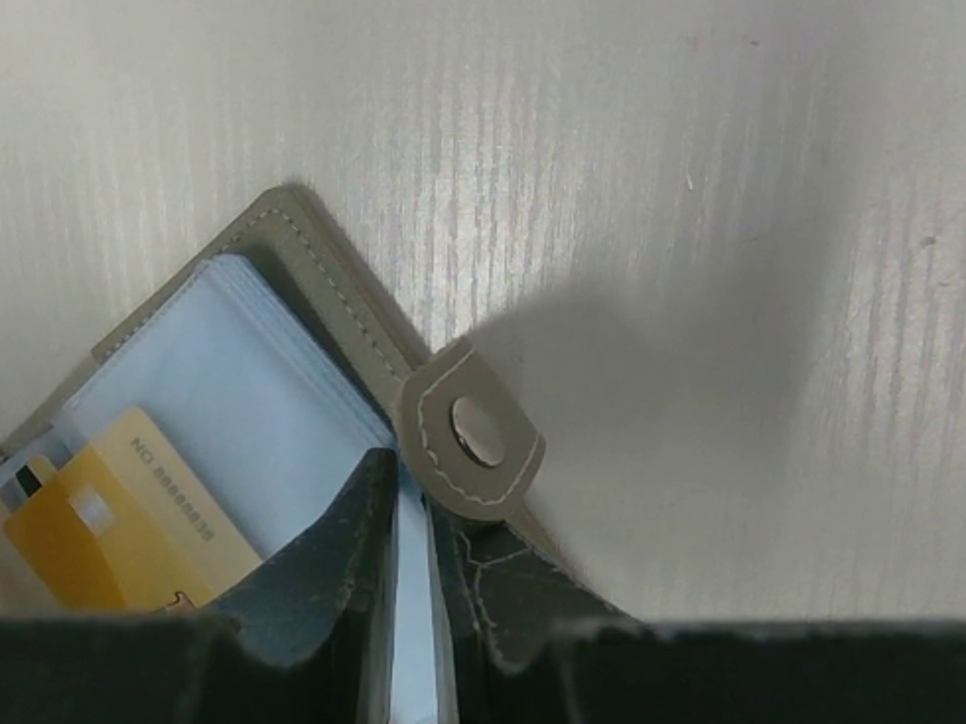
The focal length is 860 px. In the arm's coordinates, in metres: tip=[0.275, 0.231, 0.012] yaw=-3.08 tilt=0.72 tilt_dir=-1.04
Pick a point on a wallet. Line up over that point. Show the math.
Wallet: at (176, 462)
Spot straight below the gripper: (427, 446)
Error right in the image ≈ -0.051 m
Error up in the image ≈ -0.007 m
Image right, in the arm's axes = (cos(yaw), sin(yaw)) = (cos(-3.08), sin(-3.08)) = (-0.998, -0.062)
Image up, in the arm's axes = (-sin(yaw), cos(yaw)) = (0.062, -0.998)
Move = error right × image right + error up × image up = -0.051 × (-0.998, -0.062) + (-0.007) × (0.062, -0.998) = (0.050, 0.010) m
Target = tip + move = (0.275, 0.231) + (0.050, 0.010) = (0.325, 0.241) m
Length of the move = √(0.050² + 0.010²) = 0.051 m
Lined up before the move (within 0.02 m)? 0.051 ≥ 0.02, so no
